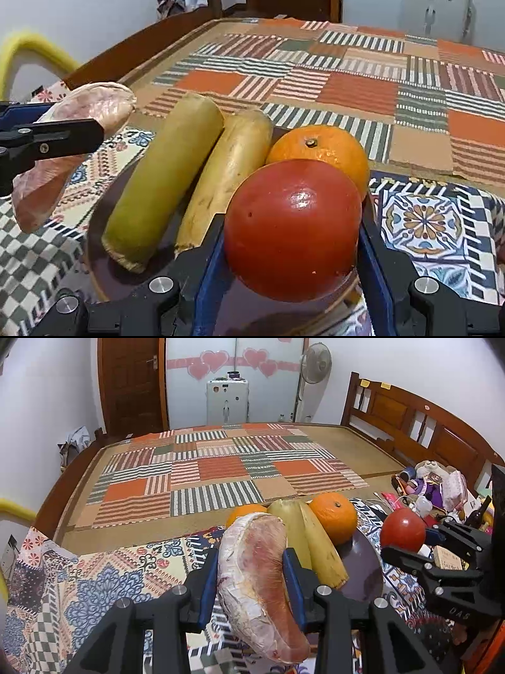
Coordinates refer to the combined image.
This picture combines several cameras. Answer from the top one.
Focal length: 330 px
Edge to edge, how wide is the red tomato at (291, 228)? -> Width-wise, the red tomato at (291, 228) comes in at 4.2 centimetres.
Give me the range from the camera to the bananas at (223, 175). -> The depth of the bananas at (223, 175) is 18.3 centimetres.
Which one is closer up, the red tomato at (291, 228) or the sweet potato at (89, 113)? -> Comparing the red tomato at (291, 228) with the sweet potato at (89, 113), the nearer to the camera is the red tomato.
